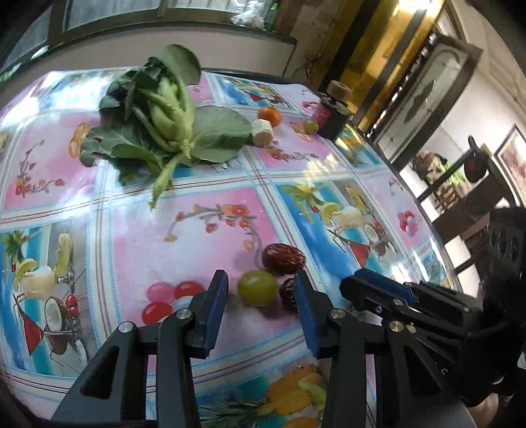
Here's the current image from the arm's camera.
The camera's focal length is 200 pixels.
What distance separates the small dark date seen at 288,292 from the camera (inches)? Depth: 4.8 inches.
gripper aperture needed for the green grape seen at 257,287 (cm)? Approximately 2.5 centimeters.
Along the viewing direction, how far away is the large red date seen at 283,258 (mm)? It's about 129 millimeters away.
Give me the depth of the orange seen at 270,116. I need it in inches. Roughly 9.1 inches.
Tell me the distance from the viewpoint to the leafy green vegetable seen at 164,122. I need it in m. 0.148 meters or so.
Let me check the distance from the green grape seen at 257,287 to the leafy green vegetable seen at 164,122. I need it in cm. My estimate is 15.4 centimeters.
